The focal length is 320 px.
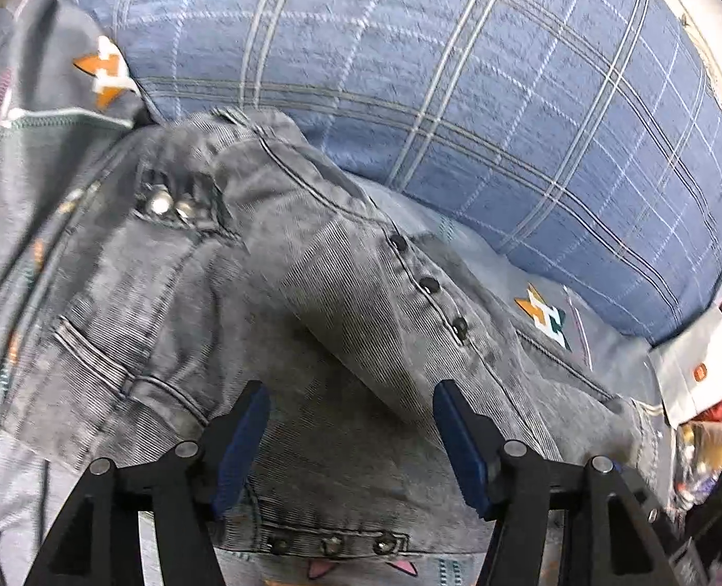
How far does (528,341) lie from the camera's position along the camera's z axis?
0.794ft

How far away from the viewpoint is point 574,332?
32.5cm

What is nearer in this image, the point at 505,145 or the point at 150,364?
the point at 150,364

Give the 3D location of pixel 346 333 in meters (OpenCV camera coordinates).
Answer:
(-0.007, 0.019, 0.152)

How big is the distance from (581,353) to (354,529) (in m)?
0.318

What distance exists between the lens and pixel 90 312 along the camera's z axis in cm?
12.0

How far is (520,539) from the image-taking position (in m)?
0.044

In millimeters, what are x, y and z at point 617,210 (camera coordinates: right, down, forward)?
(303, -100, 276)

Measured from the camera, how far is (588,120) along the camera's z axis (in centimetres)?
21.8

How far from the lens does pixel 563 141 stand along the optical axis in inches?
9.29

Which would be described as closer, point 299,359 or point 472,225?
point 299,359

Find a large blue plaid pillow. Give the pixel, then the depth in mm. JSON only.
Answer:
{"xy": [471, 93], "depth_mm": 218}

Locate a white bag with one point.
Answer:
(699, 378)

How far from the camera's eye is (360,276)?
0.492 feet

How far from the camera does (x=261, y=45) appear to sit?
190 mm

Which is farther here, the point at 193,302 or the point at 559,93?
the point at 559,93

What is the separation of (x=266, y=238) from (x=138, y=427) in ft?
0.369

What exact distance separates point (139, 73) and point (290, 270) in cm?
26.3
